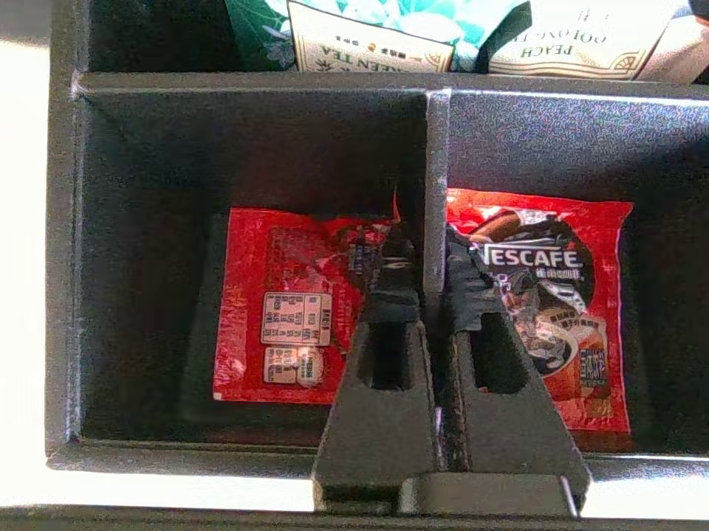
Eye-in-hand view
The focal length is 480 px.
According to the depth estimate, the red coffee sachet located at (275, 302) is 19.1 centimetres from the camera.
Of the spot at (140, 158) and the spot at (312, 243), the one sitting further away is the spot at (312, 243).
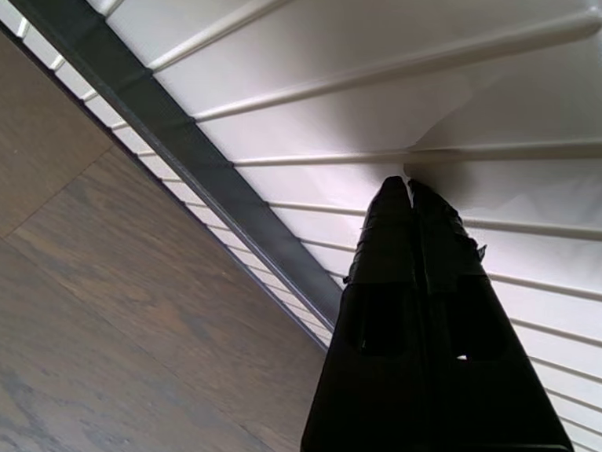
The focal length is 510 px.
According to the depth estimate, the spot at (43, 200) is 41.5 centimetres from the camera.
